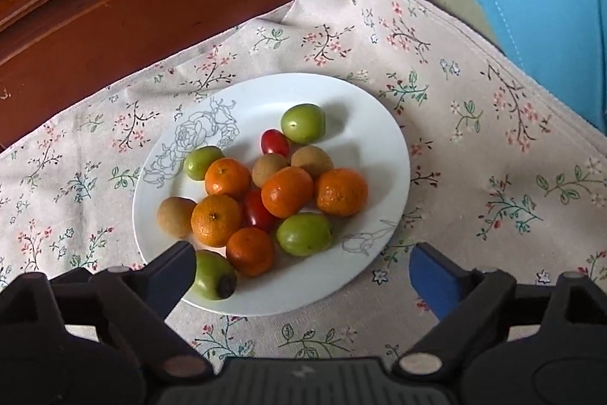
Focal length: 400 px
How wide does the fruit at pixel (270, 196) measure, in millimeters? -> 33 millimeters
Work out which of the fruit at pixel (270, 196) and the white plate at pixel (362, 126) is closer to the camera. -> The fruit
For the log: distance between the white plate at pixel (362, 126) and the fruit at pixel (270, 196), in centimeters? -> 9.4 centimeters
